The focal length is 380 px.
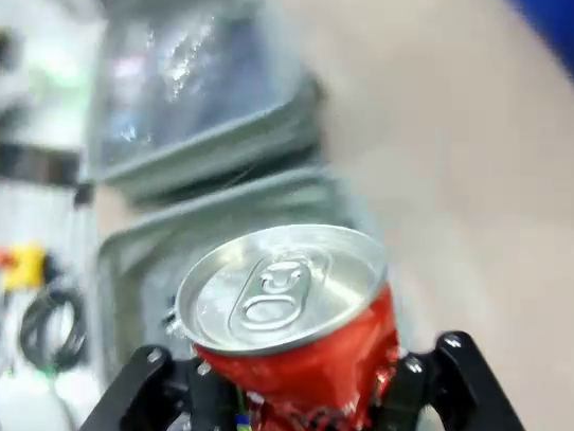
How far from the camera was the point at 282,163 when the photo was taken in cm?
36.0

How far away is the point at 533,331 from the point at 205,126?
396 millimetres

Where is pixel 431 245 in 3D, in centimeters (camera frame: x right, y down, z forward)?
(12.7, 2.6, 32.2)

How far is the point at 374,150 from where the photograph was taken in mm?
373

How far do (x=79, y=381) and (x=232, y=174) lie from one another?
1.311 ft

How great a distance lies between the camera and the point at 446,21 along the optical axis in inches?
17.09

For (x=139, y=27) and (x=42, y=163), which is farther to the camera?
(x=42, y=163)

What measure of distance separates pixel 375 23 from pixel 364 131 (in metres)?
0.184

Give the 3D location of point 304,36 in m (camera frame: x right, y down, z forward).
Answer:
(0.023, -0.236, 0.469)

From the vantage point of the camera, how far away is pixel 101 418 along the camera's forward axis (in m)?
0.080

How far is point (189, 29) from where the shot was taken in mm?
462

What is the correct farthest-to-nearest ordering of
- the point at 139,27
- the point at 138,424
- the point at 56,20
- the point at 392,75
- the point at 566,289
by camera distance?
the point at 56,20 > the point at 139,27 > the point at 392,75 > the point at 566,289 > the point at 138,424

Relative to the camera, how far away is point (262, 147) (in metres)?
0.326

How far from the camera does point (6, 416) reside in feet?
1.099

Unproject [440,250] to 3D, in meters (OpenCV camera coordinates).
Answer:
(0.134, 0.030, 0.318)

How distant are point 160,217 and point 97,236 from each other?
0.532 feet

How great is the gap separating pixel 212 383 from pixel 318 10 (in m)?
0.521

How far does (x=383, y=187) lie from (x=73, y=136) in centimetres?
63.0

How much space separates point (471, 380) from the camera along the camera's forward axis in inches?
3.59

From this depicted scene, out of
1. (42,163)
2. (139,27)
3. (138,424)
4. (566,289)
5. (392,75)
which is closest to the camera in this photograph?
(138,424)

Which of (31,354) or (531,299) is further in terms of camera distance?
(31,354)

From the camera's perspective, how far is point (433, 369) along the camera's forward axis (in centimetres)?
10.4
